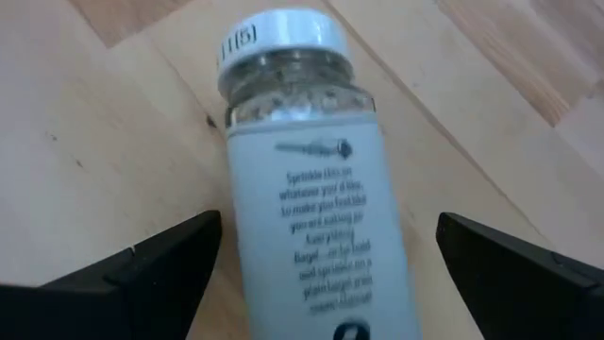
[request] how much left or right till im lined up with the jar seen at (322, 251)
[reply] 6 millimeters to the left
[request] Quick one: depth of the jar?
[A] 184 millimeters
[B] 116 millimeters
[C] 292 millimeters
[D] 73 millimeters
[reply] [D] 73 millimeters
